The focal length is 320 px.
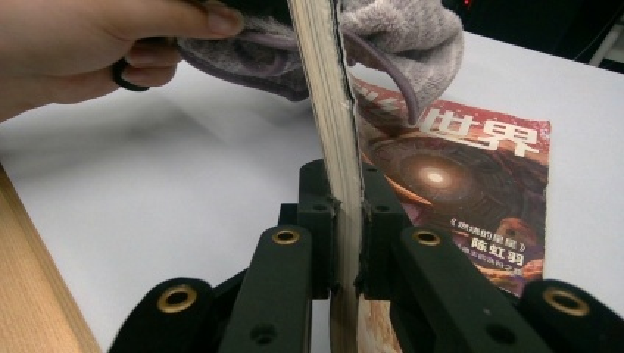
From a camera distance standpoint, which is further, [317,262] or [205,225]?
[205,225]

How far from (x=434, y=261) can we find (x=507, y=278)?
0.132 m

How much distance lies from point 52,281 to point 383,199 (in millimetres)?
176

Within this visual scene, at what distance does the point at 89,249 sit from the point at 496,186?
0.251m

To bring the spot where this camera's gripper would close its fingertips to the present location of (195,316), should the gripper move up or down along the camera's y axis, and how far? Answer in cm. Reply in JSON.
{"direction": "down", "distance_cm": 1.8}

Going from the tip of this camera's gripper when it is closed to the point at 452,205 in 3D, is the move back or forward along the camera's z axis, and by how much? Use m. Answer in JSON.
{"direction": "forward", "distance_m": 0.084}

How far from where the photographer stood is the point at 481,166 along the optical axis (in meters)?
0.224

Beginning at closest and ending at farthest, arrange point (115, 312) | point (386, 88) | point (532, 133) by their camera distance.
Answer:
point (115, 312) → point (532, 133) → point (386, 88)

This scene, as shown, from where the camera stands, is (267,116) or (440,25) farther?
(267,116)

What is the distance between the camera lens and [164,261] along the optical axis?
17.2cm

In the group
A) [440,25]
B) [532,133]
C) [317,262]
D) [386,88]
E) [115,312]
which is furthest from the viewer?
[386,88]

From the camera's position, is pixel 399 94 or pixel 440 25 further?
pixel 399 94

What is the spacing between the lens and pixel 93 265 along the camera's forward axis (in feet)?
0.555

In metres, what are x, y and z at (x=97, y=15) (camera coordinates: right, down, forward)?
(-0.106, -0.080, 0.158)

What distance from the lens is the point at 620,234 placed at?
19.3 cm

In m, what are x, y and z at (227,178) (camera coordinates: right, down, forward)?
(-0.057, 0.002, 0.218)

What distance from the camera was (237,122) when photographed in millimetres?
266

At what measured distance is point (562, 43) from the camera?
1314 millimetres

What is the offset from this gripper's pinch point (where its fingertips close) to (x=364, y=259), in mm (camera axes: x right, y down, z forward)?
(5, 15, -30)

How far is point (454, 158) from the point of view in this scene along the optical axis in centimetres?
23.0

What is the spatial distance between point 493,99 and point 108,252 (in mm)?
335

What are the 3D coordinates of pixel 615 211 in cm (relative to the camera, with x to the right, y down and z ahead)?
(19.7, 2.3, 20.6)

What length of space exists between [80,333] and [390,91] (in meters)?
0.281

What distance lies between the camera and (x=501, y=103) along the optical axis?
0.981ft

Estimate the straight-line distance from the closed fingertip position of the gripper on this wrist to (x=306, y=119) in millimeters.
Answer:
169

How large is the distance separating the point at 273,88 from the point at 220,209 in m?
0.097

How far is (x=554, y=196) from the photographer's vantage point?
0.214 meters
